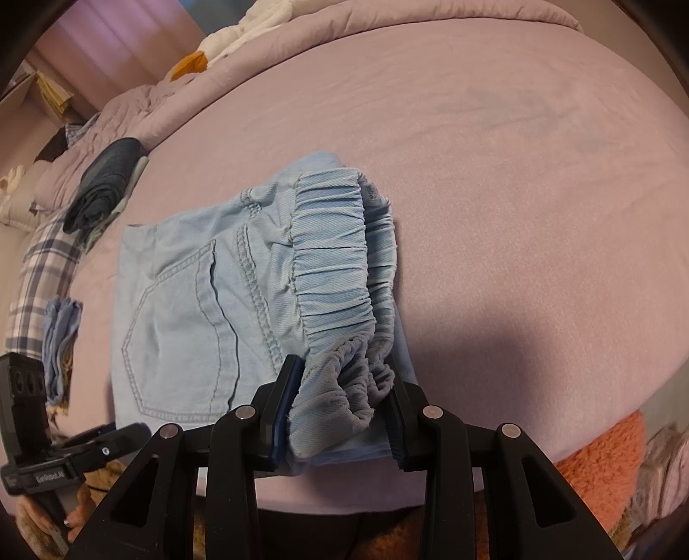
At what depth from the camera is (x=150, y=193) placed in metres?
0.346

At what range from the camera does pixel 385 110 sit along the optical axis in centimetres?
19.9

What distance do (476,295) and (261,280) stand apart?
4.32 inches

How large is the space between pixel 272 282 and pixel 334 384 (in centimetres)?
6.7

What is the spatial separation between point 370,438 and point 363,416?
0.060 ft

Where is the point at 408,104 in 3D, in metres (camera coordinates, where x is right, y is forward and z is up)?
(0.061, 0.194, 0.175)

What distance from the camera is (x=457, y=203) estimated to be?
0.141m

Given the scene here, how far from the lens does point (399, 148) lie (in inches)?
6.85

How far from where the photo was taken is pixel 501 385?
100 millimetres

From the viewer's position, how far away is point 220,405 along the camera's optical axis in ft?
0.410

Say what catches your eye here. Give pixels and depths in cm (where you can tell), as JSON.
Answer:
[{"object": "pants", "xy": [181, 310], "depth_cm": 14.8}, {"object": "gathered elastic waistband", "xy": [336, 267], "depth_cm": 10.0}, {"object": "plaid cloth", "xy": [39, 276]}, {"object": "dark folded garment", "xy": [103, 190]}, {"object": "small blue folded cloth", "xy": [60, 340]}]

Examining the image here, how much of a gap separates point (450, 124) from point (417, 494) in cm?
24.5

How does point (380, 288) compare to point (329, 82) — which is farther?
point (329, 82)

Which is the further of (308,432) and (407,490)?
(407,490)

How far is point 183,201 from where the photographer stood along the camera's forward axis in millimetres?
267

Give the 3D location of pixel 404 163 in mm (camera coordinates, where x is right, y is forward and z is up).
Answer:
(43, 166, 90)

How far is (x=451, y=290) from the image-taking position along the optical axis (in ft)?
0.408

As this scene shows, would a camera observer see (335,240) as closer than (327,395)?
No
